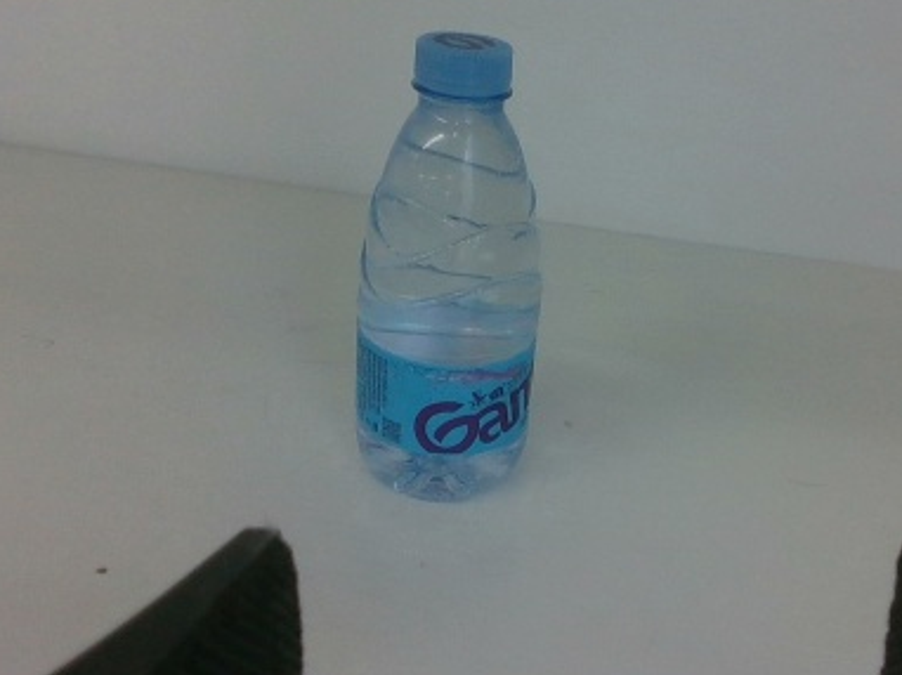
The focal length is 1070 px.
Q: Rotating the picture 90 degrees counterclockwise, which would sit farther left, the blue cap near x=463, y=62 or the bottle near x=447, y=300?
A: The blue cap.
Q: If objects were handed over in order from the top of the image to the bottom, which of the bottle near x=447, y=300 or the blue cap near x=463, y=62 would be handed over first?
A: The blue cap.
